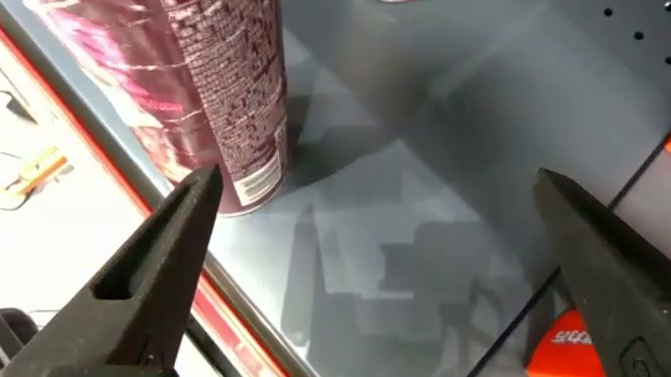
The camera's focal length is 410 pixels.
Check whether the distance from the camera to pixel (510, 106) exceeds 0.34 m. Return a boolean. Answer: false
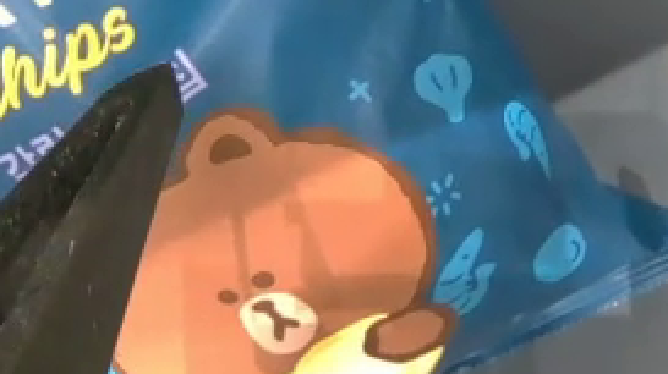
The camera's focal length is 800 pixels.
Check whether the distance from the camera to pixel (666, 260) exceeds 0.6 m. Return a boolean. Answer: false
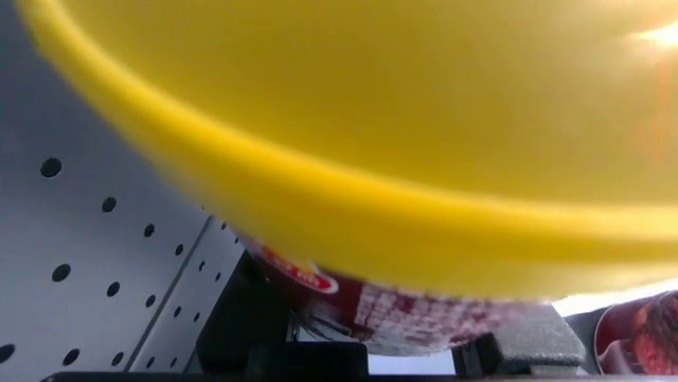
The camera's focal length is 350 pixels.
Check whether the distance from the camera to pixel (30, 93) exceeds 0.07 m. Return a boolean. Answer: true
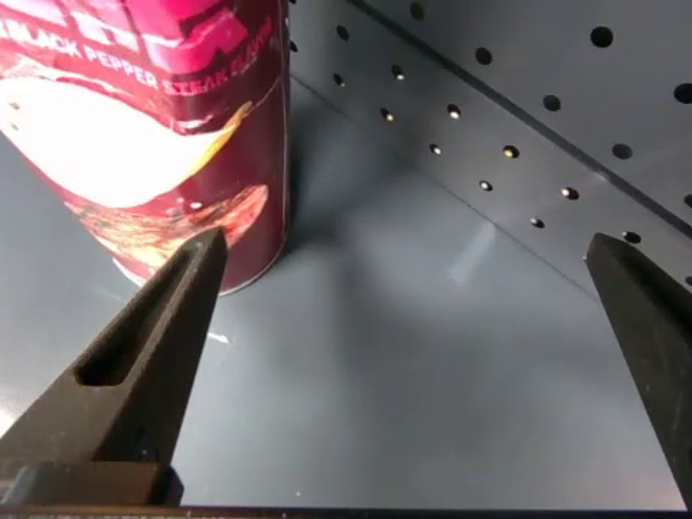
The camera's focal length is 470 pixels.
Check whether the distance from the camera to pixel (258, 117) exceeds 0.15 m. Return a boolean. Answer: false
